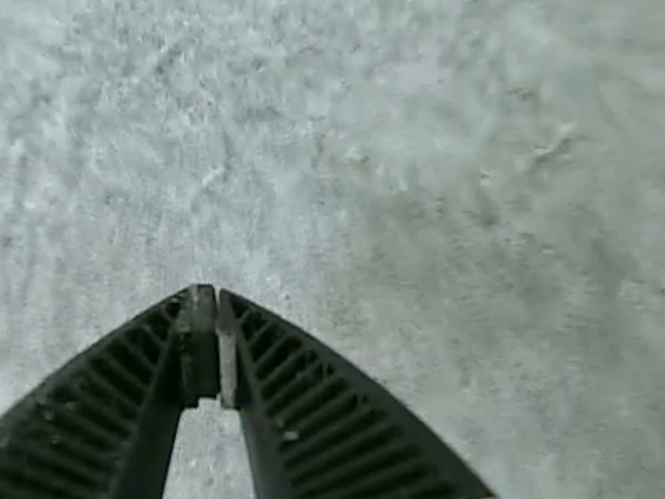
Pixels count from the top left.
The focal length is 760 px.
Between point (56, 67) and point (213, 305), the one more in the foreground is point (213, 305).
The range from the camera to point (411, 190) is 204 millimeters.
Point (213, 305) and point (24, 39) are 103 millimeters apart.
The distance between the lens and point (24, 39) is 184 millimeters.
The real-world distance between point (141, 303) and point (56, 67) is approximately 64 millimeters.
